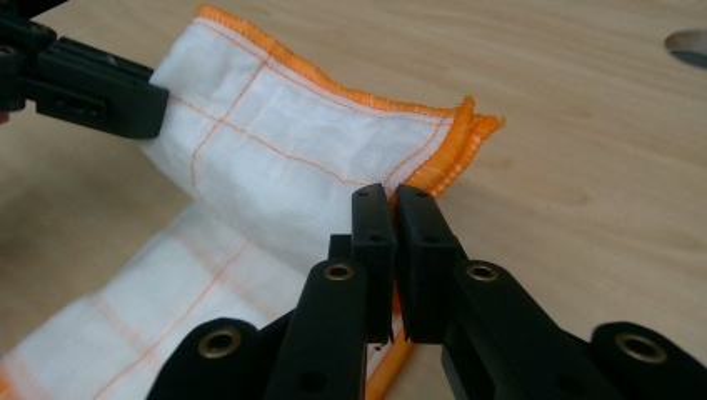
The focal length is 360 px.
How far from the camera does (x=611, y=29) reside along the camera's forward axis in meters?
0.27

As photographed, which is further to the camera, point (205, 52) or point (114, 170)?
point (114, 170)

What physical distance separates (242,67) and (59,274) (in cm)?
15.6

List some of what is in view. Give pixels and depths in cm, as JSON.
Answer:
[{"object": "cloth", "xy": [275, 142], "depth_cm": 12.3}]

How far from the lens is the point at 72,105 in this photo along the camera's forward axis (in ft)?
0.42

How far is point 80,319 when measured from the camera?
0.17 meters

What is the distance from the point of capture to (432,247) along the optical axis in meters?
0.07

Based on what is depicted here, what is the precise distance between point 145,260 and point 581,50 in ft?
1.03

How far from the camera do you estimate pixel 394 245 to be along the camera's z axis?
74mm

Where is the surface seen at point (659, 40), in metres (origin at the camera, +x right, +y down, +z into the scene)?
(0.218, -0.113, 0.257)

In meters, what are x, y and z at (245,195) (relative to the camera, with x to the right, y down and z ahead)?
(-0.034, -0.001, 0.117)

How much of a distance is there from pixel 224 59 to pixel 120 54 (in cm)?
24.9

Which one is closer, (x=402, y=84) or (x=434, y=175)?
(x=434, y=175)

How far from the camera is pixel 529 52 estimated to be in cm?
26.3

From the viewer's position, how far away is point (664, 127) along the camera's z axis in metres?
0.21

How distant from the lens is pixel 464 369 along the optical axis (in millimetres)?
67

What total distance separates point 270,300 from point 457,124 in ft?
0.39

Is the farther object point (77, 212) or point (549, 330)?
point (77, 212)
